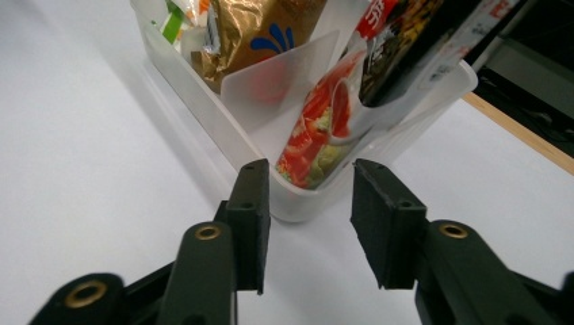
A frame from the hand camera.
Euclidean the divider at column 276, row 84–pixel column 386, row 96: 12 cm
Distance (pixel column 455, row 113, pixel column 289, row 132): 20 cm
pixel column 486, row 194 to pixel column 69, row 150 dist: 33 cm
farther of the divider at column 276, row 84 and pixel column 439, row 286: The divider at column 276, row 84
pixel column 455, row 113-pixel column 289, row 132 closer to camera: Pixel column 289, row 132
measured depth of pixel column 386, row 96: 11 cm
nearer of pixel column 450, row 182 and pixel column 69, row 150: Pixel column 69, row 150
